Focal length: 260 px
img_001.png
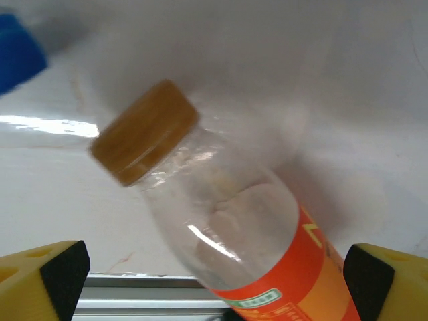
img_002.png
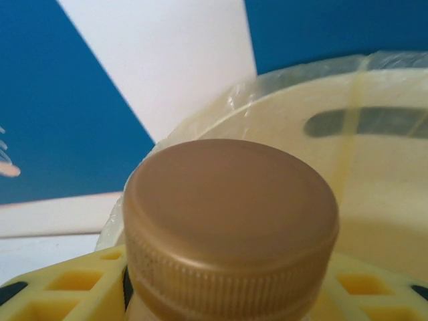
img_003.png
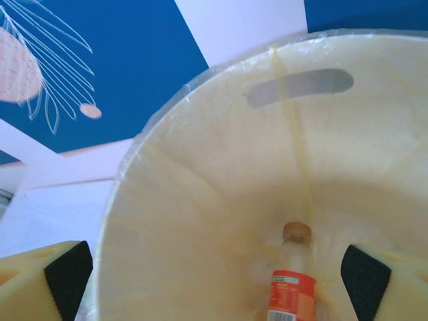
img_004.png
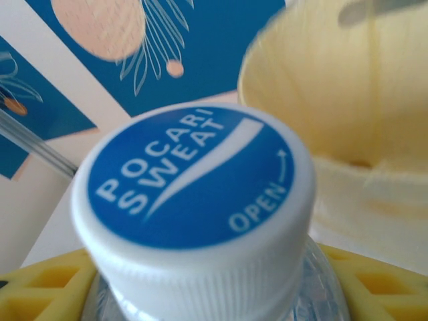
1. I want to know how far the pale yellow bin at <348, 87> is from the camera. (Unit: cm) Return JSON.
{"value_cm": 34.4}
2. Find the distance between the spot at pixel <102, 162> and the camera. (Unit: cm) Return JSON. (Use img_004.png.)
{"value_cm": 6.6}
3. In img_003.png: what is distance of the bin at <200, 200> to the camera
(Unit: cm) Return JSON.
{"value_cm": 27.9}
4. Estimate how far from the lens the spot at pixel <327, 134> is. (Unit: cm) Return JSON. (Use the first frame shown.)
{"value_cm": 13.1}
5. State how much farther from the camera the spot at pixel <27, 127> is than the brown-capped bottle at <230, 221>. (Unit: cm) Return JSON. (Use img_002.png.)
{"value_cm": 22.9}
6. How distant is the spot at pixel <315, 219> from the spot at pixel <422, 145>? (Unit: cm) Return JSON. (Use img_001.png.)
{"value_cm": 7.1}
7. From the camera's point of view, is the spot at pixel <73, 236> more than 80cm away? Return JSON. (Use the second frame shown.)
{"value": false}
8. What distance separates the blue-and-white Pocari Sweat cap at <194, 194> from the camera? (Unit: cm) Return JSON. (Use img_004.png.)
{"value_cm": 5.7}
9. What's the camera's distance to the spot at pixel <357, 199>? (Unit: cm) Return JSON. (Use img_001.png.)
{"value_cm": 15.5}
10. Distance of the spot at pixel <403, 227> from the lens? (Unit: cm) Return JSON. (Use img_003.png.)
{"value_cm": 29.4}
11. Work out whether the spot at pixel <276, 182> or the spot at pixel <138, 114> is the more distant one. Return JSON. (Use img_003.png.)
{"value": "spot at pixel <138, 114>"}
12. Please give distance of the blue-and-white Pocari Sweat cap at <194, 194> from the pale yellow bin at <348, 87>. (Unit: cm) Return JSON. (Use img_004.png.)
{"value_cm": 35.5}
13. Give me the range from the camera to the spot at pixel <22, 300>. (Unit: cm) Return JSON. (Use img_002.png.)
{"value_cm": 5.6}
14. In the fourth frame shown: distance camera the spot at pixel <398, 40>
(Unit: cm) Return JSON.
{"value_cm": 30.2}
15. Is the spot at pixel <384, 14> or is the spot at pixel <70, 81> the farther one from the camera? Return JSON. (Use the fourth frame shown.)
{"value": "spot at pixel <70, 81>"}
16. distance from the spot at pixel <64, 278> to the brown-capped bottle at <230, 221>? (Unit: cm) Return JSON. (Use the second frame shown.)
{"value_cm": 4.8}
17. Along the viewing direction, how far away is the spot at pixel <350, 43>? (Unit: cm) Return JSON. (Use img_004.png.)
{"value_cm": 30.9}
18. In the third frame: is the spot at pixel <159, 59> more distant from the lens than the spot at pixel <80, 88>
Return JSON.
{"value": false}
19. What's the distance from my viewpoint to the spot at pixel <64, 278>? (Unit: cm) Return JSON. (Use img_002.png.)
{"value_cm": 6.8}
